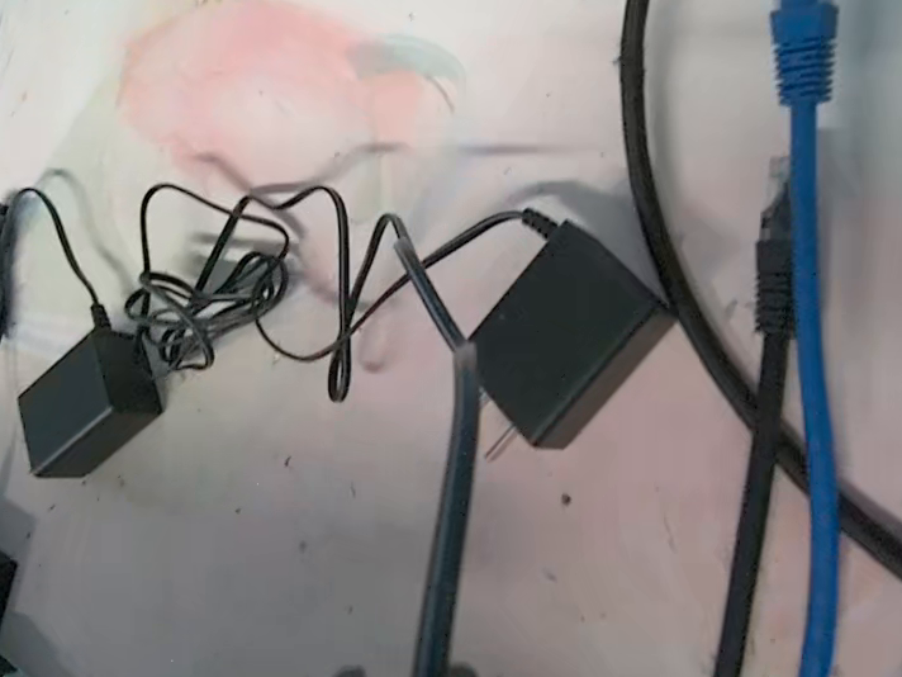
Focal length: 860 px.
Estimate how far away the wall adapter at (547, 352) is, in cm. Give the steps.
Real span ≈ 4.8 cm
Opposite edges: (501, 407), (622, 265)
Apparent span = √((622 − 501)² + (407 − 265)²) = 187 px
Distance = focal length × real span / apparent span = 860 × 4.8 / 187 = 22.1 cm
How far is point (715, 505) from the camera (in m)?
0.225
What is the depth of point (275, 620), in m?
0.290
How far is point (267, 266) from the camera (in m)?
0.318
